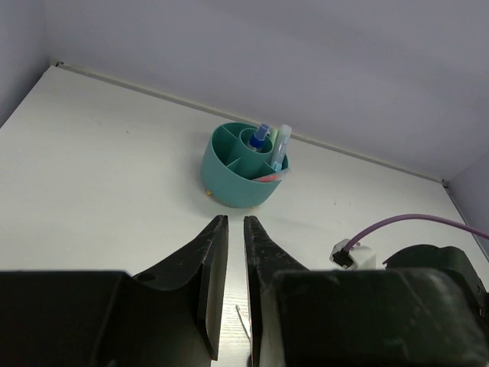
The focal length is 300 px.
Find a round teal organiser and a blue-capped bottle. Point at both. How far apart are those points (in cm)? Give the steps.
Round teal organiser: pixel (230, 166), depth ≈ 51.9 cm
Blue-capped bottle: pixel (257, 141), depth ≈ 50.7 cm
Offset in the image plane ≈ 6.2 cm
Depth offset = 51.9 - 50.7 = 1.2 cm
Total distance = sqrt(offset in the image plane^2 + depth offset^2) = sqrt(6.2^2 + 1.2^2) = 6.3 cm
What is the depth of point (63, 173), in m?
0.466
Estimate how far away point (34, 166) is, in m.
0.454
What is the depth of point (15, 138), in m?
0.471
